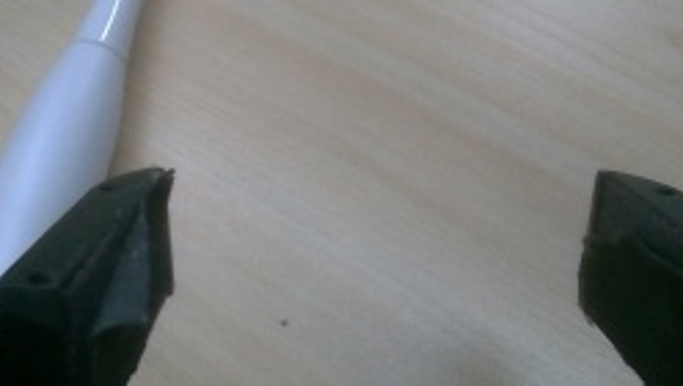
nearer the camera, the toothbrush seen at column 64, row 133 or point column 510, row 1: The toothbrush seen at column 64, row 133.
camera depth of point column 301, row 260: 5.8 inches.
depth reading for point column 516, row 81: 6.7 inches.
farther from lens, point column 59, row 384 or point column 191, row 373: Point column 191, row 373.
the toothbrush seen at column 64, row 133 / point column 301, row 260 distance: 2.6 inches.
